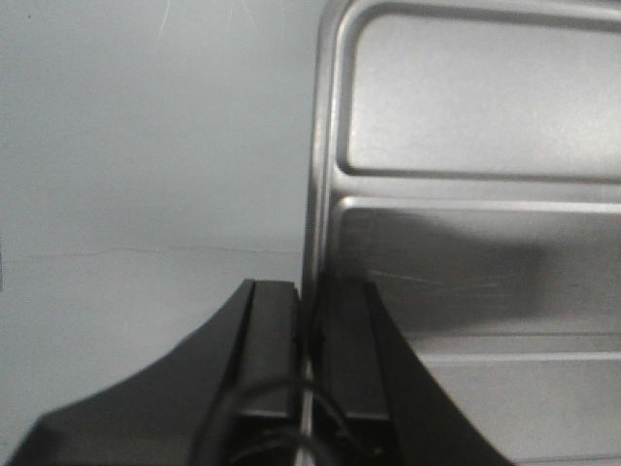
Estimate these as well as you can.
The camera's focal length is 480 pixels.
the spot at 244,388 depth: 7.8 centimeters
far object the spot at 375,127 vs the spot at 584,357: the spot at 584,357
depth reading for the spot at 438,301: 12.8 centimeters
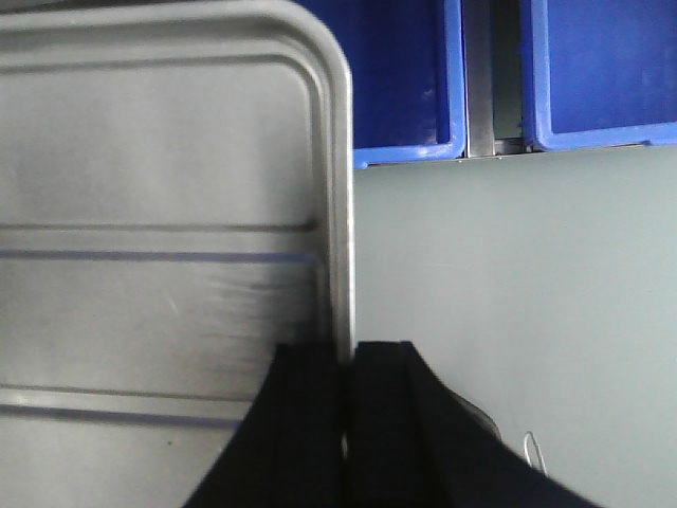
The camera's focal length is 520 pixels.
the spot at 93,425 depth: 14.5 centimeters
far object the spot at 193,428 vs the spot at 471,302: the spot at 471,302
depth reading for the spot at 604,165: 86.8 centimeters
